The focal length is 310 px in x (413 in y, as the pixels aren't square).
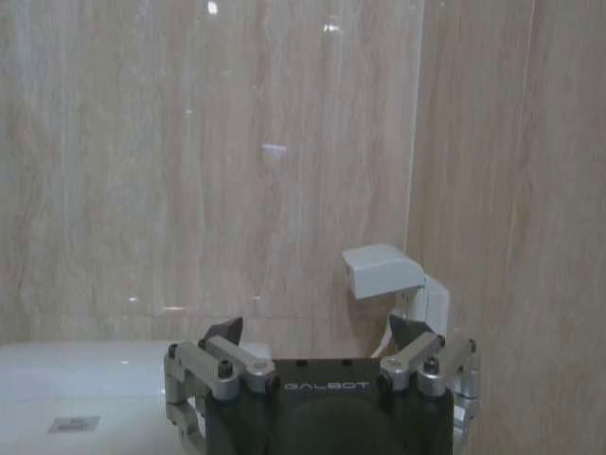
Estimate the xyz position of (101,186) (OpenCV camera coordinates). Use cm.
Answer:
(-34.2, -5.8, 51.4)

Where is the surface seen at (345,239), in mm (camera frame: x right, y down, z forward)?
(76, 10, 578)

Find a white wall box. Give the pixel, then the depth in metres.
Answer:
[383, 270], 0.451 metres

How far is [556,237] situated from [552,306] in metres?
0.053

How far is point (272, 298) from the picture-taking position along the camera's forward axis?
1.864 feet

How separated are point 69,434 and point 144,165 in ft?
1.064

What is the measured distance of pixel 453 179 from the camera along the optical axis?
47.4 centimetres

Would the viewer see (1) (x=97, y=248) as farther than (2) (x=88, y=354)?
Yes

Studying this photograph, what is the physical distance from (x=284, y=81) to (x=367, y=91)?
0.153 metres

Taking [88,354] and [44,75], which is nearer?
[88,354]

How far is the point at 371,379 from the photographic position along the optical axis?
13.4cm

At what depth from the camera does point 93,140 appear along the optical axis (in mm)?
506

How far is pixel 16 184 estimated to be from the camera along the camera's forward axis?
499mm

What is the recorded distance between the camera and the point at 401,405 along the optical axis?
12.3 cm

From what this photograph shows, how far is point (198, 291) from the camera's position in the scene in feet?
1.804

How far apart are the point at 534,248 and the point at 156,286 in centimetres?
55.6

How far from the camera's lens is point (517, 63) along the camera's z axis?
1.203 feet

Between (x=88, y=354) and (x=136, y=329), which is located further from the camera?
(x=136, y=329)
